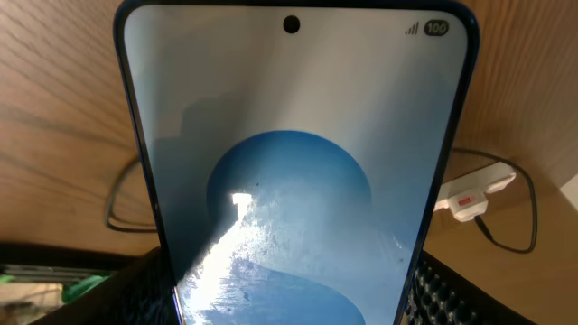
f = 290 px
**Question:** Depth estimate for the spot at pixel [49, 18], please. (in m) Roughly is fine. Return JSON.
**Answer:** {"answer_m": 0.13}

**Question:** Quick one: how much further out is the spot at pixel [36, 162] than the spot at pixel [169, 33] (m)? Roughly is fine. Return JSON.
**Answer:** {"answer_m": 0.14}

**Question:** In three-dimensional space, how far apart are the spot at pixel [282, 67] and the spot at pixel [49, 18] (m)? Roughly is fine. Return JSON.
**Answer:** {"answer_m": 0.13}

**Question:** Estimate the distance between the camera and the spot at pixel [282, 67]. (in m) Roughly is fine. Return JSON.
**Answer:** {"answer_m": 0.06}

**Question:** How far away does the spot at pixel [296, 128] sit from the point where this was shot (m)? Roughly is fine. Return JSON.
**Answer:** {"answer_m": 0.07}

